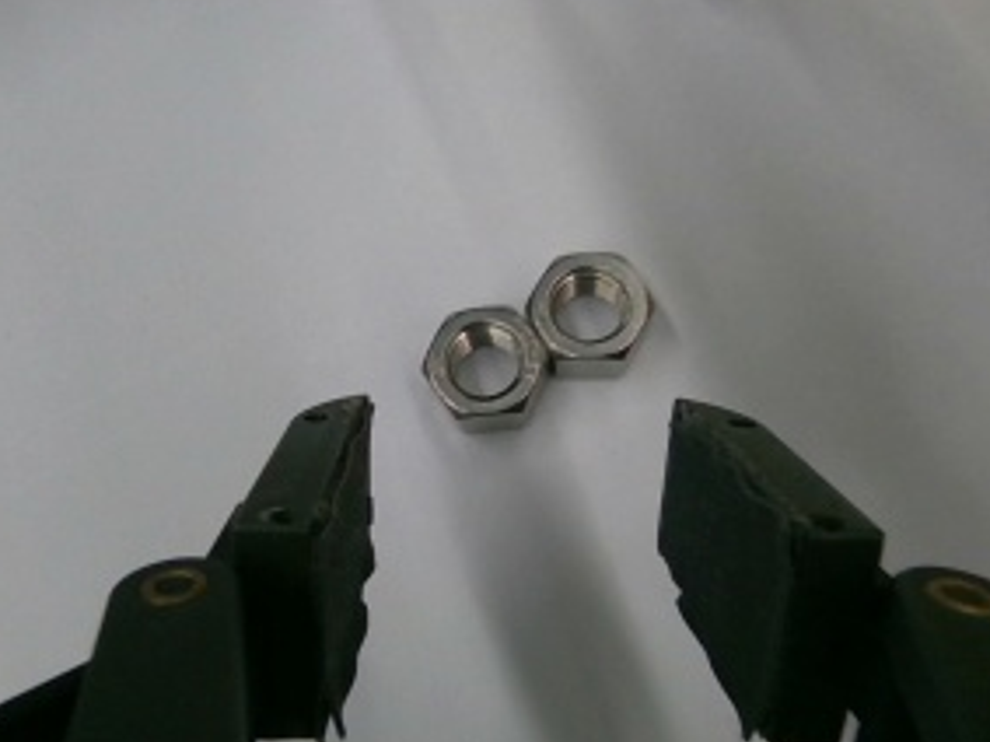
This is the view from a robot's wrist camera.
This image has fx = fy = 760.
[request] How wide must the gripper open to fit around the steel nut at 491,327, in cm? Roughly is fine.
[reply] 2 cm
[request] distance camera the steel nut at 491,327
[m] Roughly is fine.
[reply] 0.15 m
